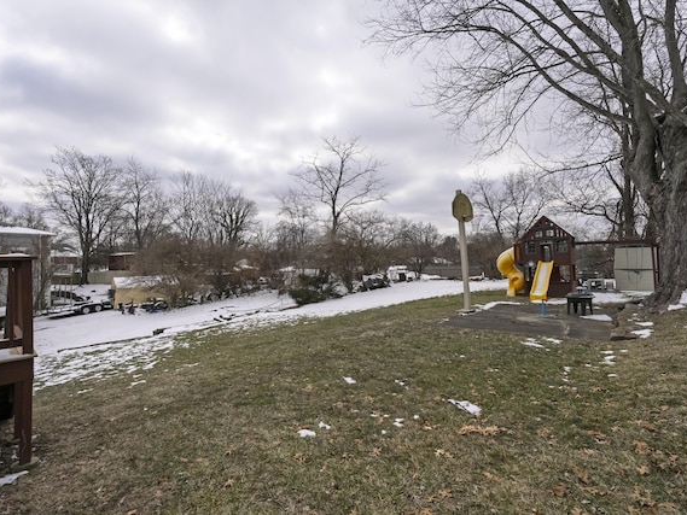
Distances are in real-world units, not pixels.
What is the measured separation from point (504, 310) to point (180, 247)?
65.2 feet

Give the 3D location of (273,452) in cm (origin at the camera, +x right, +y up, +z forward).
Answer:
(-57, -159, 289)

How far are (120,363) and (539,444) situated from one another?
7961 millimetres

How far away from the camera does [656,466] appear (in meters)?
2.57

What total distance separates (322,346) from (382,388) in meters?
2.42

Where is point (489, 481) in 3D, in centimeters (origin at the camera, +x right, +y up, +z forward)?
(100, -155, 249)

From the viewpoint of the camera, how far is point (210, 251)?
23.5 m

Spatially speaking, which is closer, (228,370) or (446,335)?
(228,370)

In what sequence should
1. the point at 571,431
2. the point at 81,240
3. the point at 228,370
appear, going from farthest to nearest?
the point at 81,240 → the point at 228,370 → the point at 571,431

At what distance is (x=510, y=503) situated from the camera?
89.5 inches

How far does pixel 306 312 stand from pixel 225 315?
16.7 feet

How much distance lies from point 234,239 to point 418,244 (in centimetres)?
1809

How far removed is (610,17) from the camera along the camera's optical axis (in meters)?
7.81

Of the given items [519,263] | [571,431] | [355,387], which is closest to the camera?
[571,431]

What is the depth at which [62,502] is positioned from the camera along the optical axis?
2.41 meters

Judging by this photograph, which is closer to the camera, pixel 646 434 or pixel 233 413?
pixel 646 434

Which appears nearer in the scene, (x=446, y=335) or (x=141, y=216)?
(x=446, y=335)

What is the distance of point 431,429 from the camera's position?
127 inches

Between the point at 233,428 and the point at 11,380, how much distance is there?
187 cm

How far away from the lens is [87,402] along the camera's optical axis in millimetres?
4730

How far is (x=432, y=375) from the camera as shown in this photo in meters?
4.57

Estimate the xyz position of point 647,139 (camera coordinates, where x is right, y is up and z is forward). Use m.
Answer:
(7.02, 2.74, 8.43)

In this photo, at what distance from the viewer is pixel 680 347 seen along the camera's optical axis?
16.6 feet
